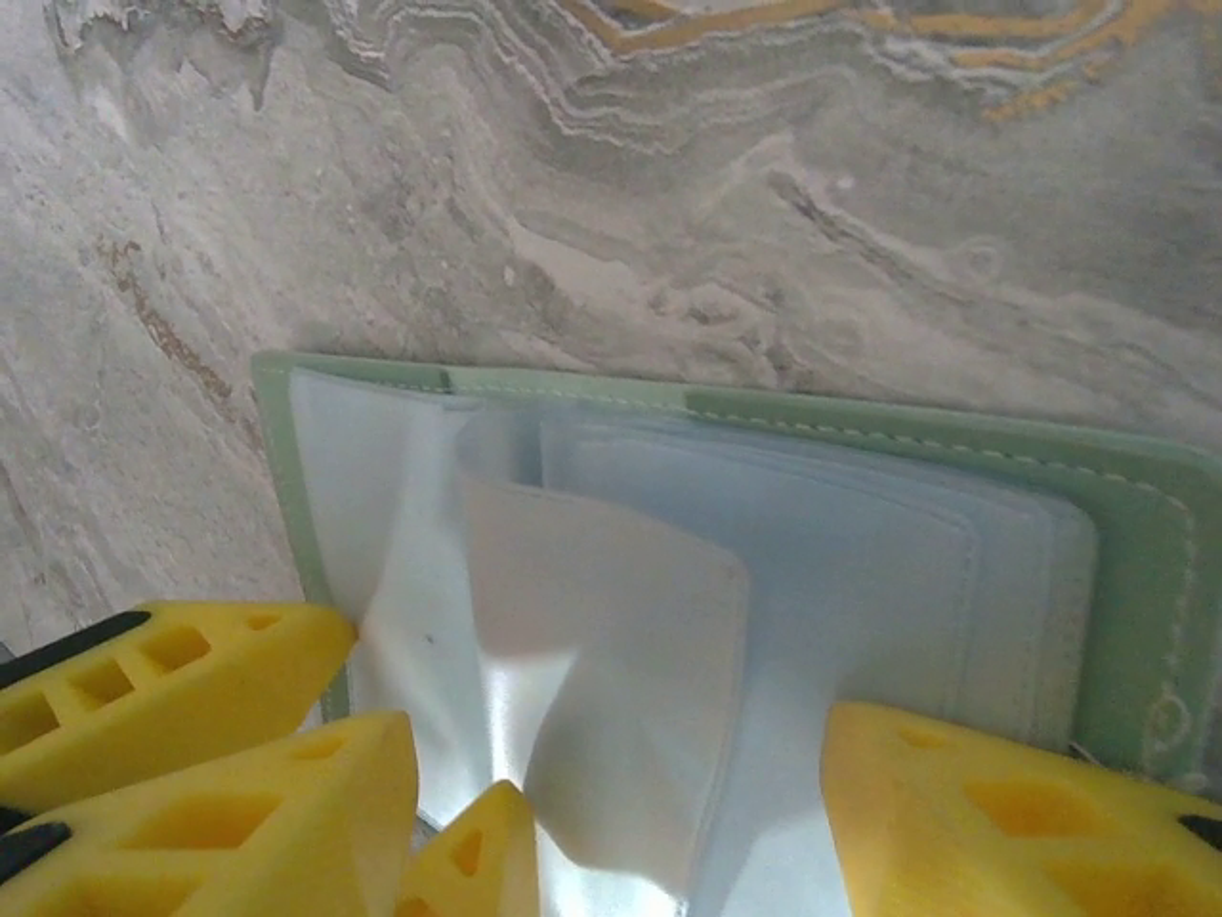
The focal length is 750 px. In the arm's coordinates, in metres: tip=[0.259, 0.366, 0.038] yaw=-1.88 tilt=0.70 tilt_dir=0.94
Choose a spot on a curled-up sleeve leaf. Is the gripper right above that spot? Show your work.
Curled-up sleeve leaf: pixel (611, 688)
Spot straight below the gripper: (696, 684)
Offset right in the image ≈ -0.015 m
Offset up in the image ≈ -0.006 m
Image right, in the arm's axes = (cos(yaw), sin(yaw)) = (cos(-1.88), sin(-1.88)) = (-0.304, -0.953)
Image up, in the arm's axes = (-sin(yaw), cos(yaw)) = (0.953, -0.304)
Move = offset right × image right + offset up × image up = -0.015 × (-0.304, -0.953) + (-0.006) × (0.953, -0.304) = (-0.001, 0.016) m
Goal = tip + move = (0.259, 0.366) + (-0.001, 0.016) = (0.258, 0.382) m
Length of the move = √((-0.001)² + 0.016²) = 0.016 m
Lined up (within 0.02 m)? 0.016 < 0.02, so yes
